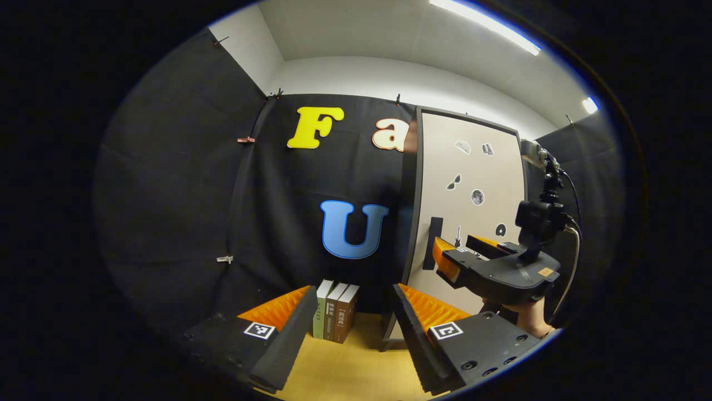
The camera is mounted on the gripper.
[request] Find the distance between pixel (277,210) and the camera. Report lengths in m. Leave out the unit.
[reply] 0.86
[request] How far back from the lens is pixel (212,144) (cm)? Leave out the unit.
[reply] 62
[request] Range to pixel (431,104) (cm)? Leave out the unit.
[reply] 103
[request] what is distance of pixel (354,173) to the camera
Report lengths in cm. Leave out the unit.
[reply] 91
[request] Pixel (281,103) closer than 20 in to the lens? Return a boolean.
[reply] False
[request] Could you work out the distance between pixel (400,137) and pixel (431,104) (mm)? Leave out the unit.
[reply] 479
